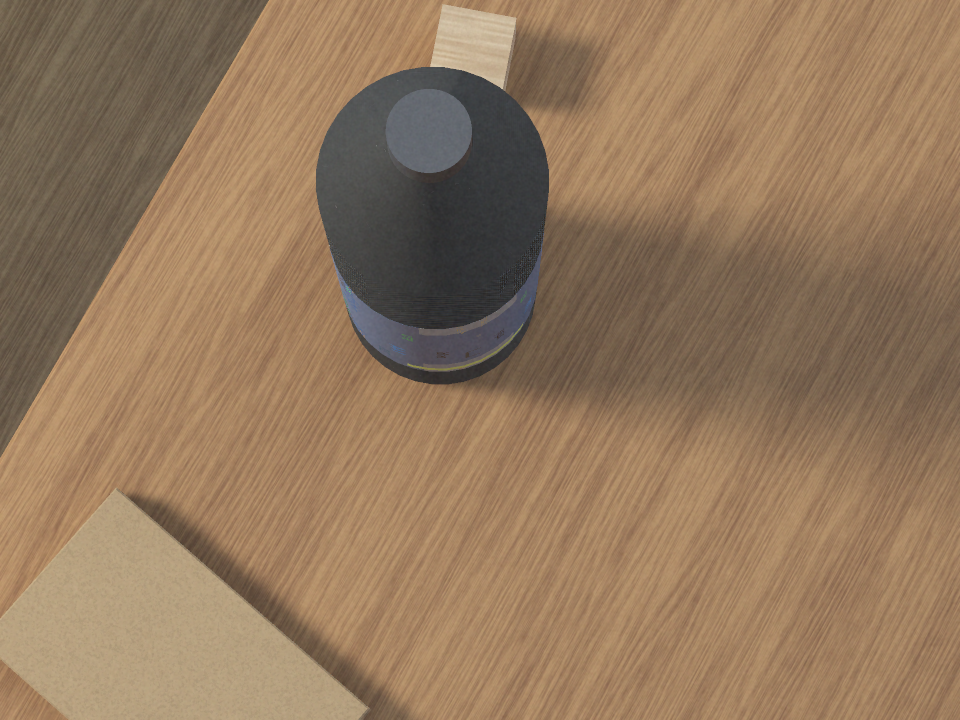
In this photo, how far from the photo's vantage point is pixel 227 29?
2011 millimetres

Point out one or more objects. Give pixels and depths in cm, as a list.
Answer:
- cube [475, 43]: 122.5 cm

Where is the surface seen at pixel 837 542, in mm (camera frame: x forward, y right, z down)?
(1224, 163, 83)

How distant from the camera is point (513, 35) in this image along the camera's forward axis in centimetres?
122.9

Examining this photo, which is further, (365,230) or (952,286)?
(952,286)

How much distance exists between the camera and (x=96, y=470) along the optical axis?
1229mm

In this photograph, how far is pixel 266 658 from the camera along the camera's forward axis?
3.922ft

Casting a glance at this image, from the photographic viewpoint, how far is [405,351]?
1153 millimetres

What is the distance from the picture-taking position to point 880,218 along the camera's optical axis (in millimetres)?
1247

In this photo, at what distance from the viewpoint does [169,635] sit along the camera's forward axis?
1.197 metres

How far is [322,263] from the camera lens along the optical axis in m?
1.244

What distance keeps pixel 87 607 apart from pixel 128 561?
27 millimetres

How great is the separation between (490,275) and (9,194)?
105.2 centimetres

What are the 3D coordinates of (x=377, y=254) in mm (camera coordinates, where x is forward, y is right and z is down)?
(994, -38, -39)

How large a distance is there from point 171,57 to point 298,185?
78.6cm

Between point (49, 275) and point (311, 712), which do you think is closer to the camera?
point (311, 712)

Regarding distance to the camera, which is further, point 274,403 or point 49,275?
point 49,275

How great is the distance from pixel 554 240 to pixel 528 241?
0.239 m
